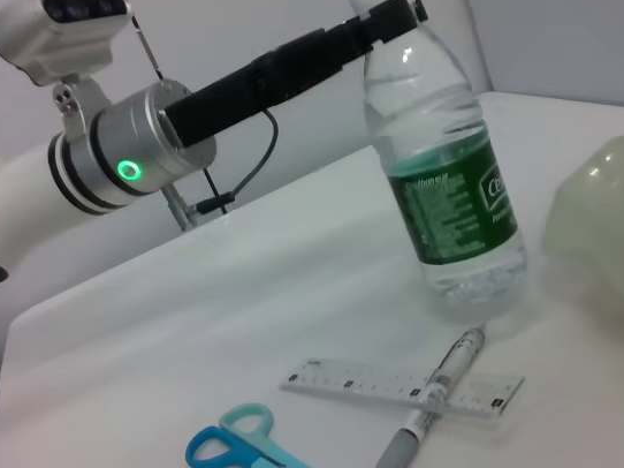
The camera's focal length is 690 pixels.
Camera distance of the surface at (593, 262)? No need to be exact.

Along the camera's viewing axis, the surface at (593, 262) is 333mm out.

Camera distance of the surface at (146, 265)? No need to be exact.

Along the camera's viewing axis, the surface at (146, 265) is 728mm out.

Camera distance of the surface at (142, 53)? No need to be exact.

Along the camera's viewing axis, the surface at (142, 53) is 753mm out.

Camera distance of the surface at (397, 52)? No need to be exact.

Along the camera's viewing axis, the surface at (397, 52) is 353mm out.

